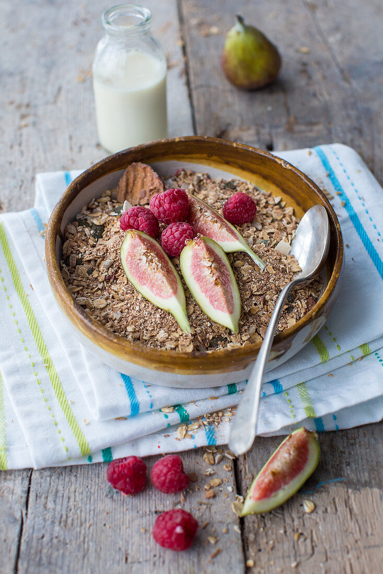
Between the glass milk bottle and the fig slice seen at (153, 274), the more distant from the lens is the glass milk bottle.
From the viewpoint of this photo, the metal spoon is 17.8 inches away.
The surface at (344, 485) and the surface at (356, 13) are 21.0 inches apart.
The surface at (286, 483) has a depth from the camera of 15.9 inches.
